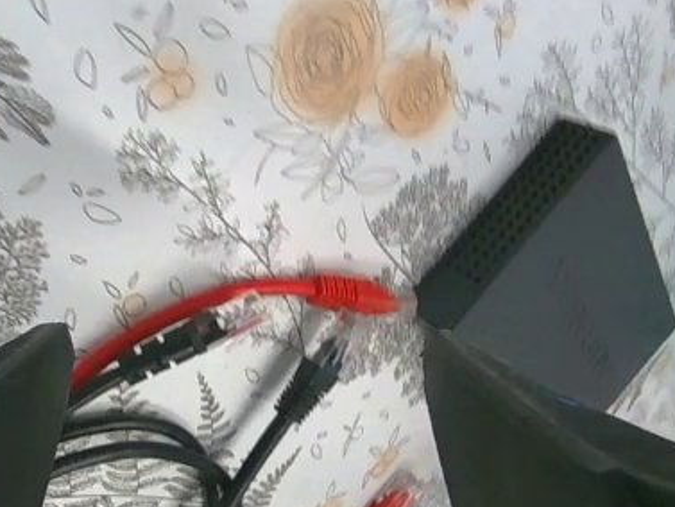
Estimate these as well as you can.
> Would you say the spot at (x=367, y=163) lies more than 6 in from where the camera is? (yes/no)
Yes.
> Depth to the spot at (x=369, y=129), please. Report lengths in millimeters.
~231 mm.
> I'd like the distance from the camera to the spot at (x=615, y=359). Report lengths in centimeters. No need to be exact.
~36 cm.
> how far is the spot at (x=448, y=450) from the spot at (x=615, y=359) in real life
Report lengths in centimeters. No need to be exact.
~25 cm.
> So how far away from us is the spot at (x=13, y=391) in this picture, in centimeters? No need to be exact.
~11 cm.
